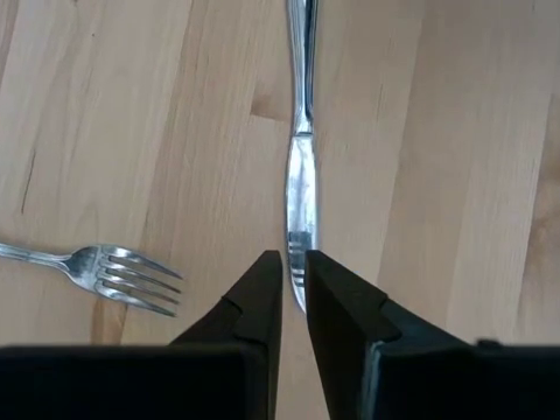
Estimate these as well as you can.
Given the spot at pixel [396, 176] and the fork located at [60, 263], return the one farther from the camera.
The spot at pixel [396, 176], by depth.

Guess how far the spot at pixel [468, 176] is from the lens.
Somewhere near 24.2 cm.

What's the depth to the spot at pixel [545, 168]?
Approximately 25.0 cm.

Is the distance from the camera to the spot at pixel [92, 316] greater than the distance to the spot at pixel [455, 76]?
no

